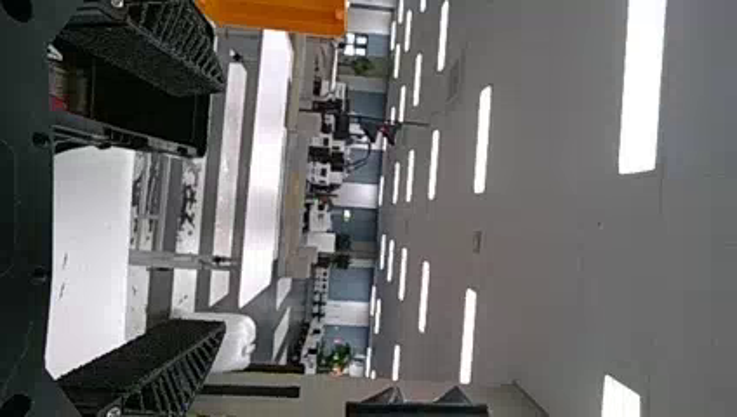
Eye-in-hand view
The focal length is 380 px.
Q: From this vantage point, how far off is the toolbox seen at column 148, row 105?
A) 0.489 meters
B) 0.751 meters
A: A)
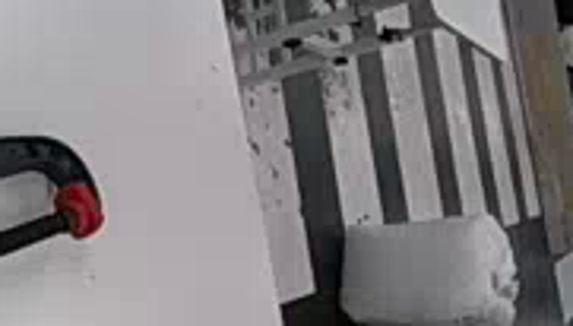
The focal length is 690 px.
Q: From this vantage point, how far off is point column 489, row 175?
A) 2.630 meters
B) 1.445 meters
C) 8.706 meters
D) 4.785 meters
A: D)
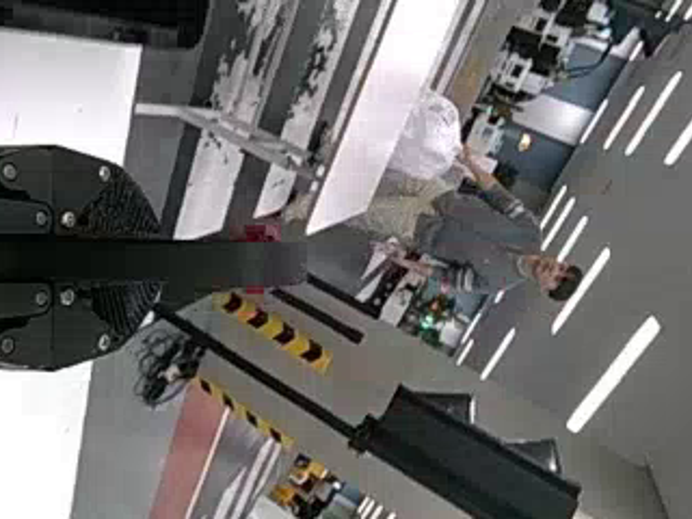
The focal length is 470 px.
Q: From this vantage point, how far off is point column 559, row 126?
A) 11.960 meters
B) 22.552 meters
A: A)
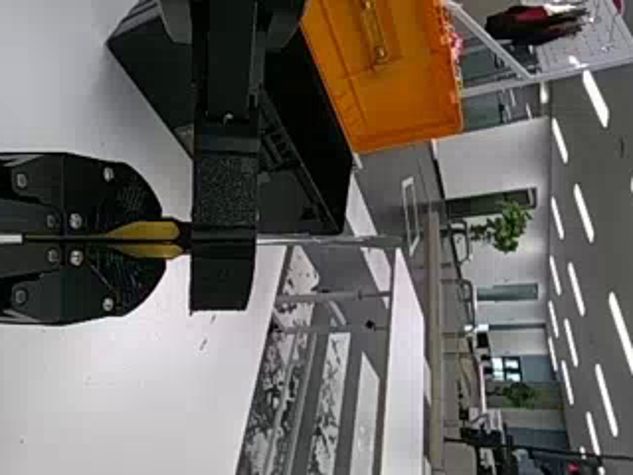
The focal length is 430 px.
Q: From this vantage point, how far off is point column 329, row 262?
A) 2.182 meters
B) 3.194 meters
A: B)
